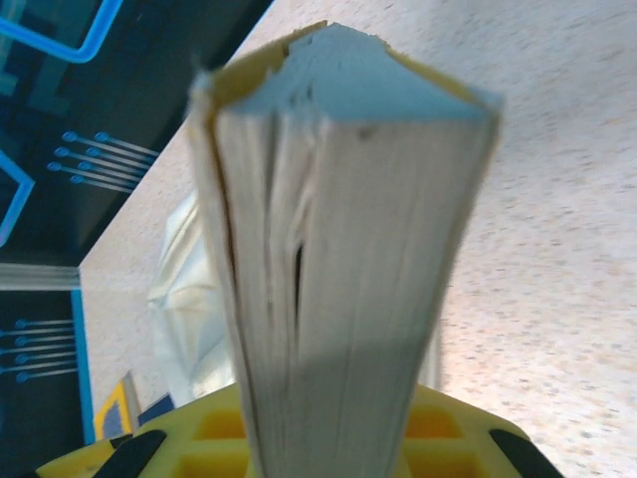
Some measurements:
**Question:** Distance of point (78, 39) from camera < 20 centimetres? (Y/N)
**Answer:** N

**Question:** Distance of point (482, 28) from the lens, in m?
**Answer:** around 0.314 metres

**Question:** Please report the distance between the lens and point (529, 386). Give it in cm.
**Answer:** around 26.6 centimetres

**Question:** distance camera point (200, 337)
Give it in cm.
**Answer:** around 52.0 centimetres

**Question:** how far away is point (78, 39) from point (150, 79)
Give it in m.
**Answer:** around 0.098 metres

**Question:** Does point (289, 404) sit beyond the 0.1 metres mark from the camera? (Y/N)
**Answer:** N

